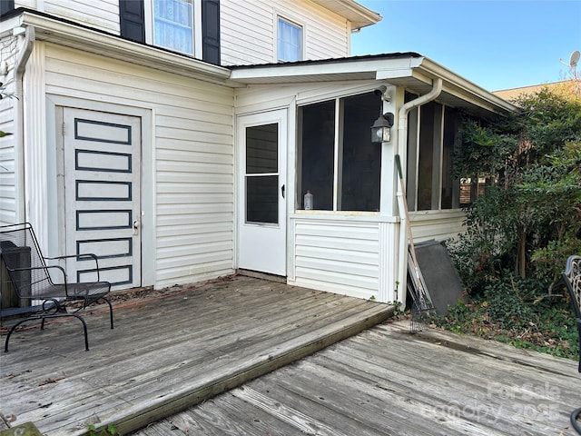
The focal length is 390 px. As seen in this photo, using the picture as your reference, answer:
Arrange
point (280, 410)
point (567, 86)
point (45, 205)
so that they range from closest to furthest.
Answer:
1. point (280, 410)
2. point (45, 205)
3. point (567, 86)

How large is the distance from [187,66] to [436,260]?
3.85 metres

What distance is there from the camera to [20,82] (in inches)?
150

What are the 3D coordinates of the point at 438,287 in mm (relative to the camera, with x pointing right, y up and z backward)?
(1710, -805, -4555)

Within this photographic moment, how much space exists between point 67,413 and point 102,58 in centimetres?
365

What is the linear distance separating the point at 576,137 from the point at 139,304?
5.33m

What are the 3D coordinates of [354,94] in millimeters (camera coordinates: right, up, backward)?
(739, 1420, -4535)

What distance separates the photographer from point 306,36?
819 centimetres

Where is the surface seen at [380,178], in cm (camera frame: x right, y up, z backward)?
(101, 44, -441)

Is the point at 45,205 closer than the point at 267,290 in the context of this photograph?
Yes

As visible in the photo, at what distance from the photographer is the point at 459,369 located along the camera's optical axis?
2975mm

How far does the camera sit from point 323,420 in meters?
2.27

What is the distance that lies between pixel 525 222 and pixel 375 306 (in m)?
2.20

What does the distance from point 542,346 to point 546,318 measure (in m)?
0.88

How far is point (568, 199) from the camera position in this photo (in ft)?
13.6

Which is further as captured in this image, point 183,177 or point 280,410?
point 183,177

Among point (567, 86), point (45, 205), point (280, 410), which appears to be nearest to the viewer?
point (280, 410)

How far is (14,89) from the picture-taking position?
381cm

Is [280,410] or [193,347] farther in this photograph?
[193,347]

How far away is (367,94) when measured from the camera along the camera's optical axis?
14.6 feet

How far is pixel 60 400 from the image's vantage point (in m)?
2.30

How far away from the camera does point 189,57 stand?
15.6 feet

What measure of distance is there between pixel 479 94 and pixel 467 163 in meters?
0.91
